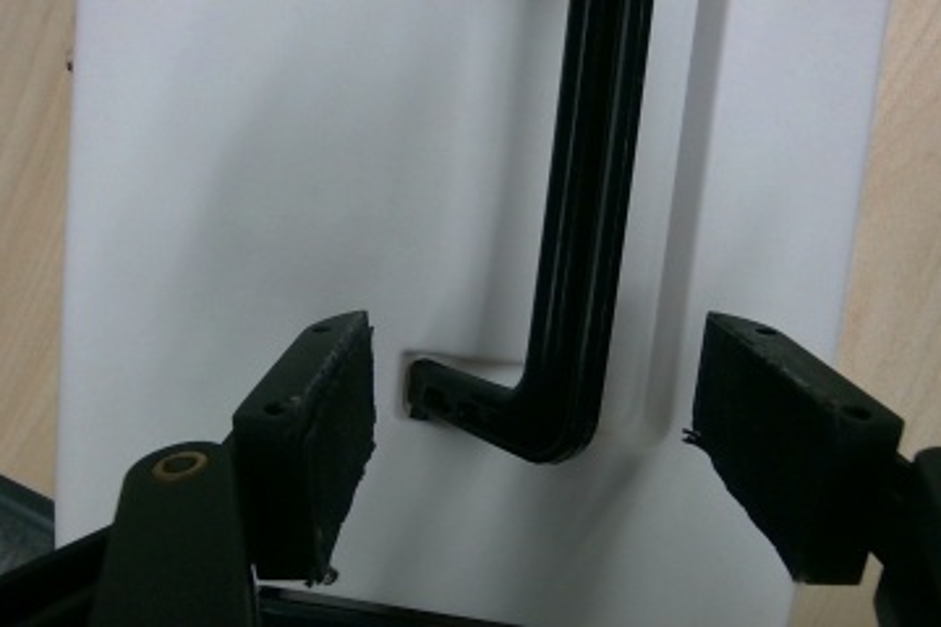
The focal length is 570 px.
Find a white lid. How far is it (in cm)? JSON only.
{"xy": [260, 171], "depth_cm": 12.7}
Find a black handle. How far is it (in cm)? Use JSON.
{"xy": [578, 262], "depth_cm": 9.4}
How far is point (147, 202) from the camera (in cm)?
12.9
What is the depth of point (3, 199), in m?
0.163
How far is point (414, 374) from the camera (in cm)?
12.7
